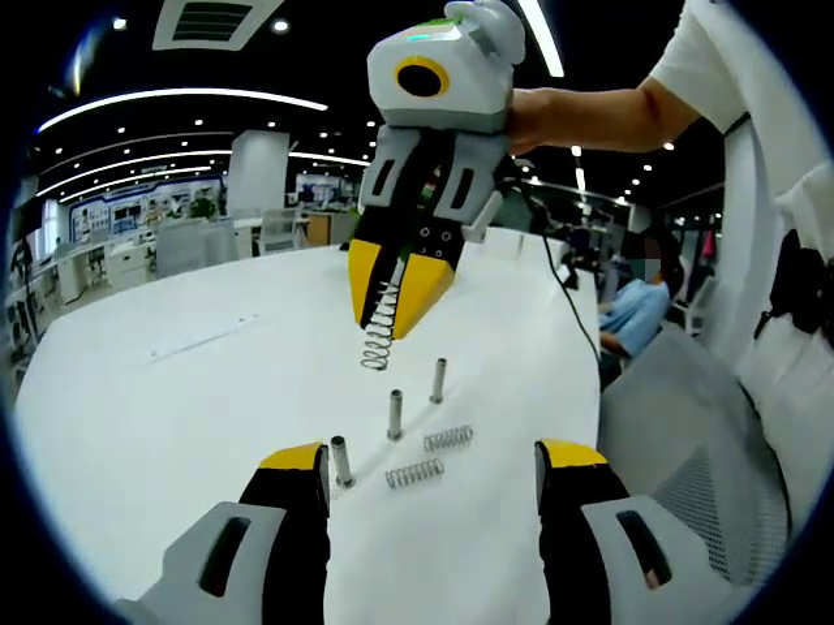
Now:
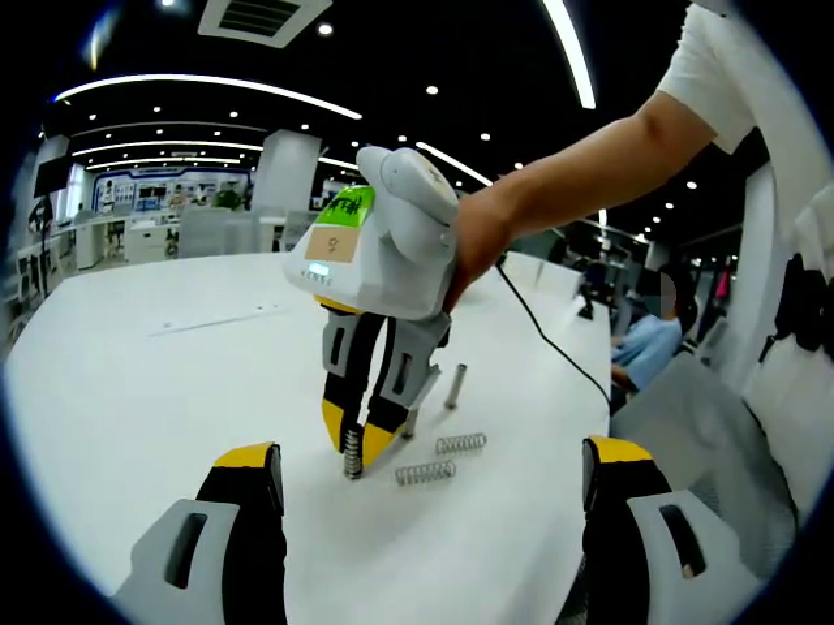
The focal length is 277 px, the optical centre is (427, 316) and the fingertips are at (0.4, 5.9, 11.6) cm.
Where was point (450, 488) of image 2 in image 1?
[440, 485]
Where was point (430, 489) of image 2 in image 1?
[422, 488]
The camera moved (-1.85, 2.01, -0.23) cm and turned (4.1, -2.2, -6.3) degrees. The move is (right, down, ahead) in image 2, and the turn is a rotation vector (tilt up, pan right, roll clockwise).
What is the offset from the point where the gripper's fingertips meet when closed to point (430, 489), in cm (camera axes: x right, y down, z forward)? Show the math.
Match in image 1: (422, 488)
Lens distortion: too large to triangulate
Estimated depth ≈ 20.9 cm
Right of the camera ≈ 0.3 cm
Down from the camera ≈ 15.1 cm
Offset = (right, down, depth) - fingertips = (0.3, 15.1, 20.9) - (0.4, 5.9, 11.6) = (-0.1, 9.2, 9.3) cm
Between the fingers? no
